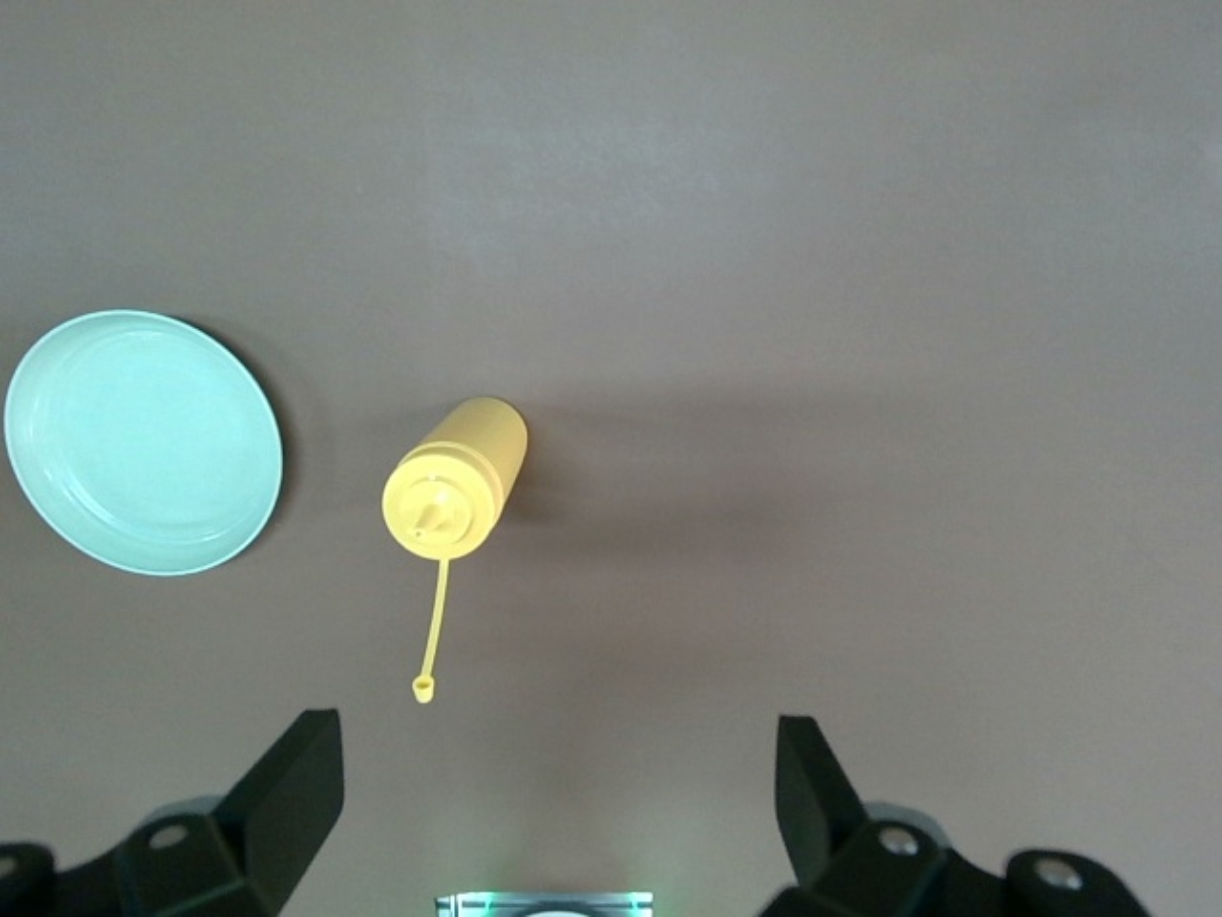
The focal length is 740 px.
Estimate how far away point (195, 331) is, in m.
0.518
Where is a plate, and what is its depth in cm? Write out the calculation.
Location: (142, 438)
Opposite edges: (41, 339), (247, 545)
Span in pixels = √((247 − 41)² + (545 − 339)²) = 291 px
True span ≈ 20.1 cm
Distance from the camera = focal length × true span / span in pixels = 740 × 20.1 / 291 = 51.1 cm
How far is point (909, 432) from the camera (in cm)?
56.1
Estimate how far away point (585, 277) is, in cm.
53.0
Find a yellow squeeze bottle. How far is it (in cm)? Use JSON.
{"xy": [447, 491], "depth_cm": 39.3}
